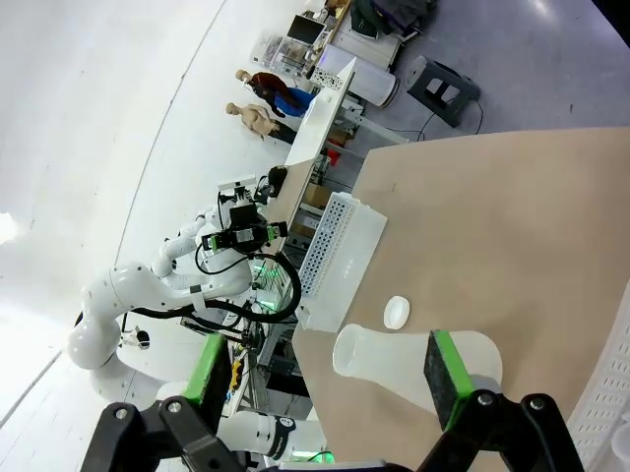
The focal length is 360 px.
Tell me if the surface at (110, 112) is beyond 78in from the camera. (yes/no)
yes
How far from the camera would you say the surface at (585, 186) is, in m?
0.291
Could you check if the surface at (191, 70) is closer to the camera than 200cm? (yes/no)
no
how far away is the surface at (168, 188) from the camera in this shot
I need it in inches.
164.6
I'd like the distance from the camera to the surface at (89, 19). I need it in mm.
3271
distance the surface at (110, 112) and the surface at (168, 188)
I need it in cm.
126.2
